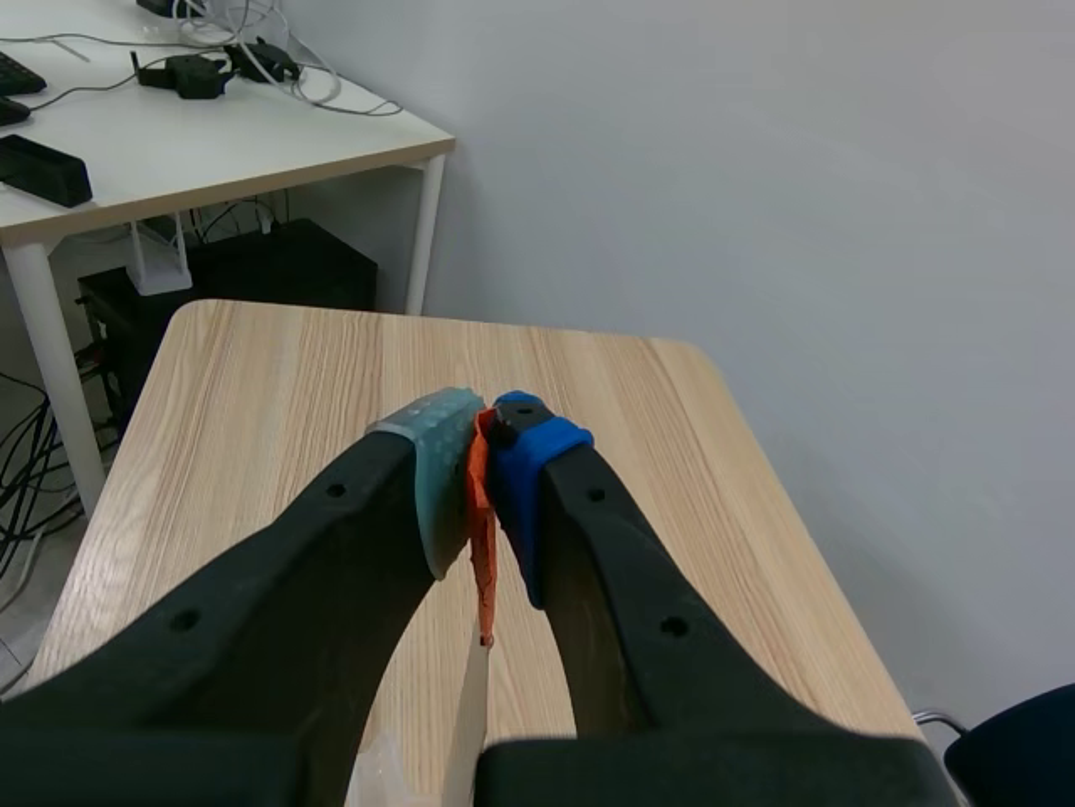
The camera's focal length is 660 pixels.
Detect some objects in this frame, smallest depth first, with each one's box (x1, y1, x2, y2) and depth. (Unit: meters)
- dark blue chair: [915, 684, 1075, 807]; 0.535 m
- black power adapter: [0, 134, 92, 207]; 0.709 m
- black box: [79, 220, 378, 429]; 1.194 m

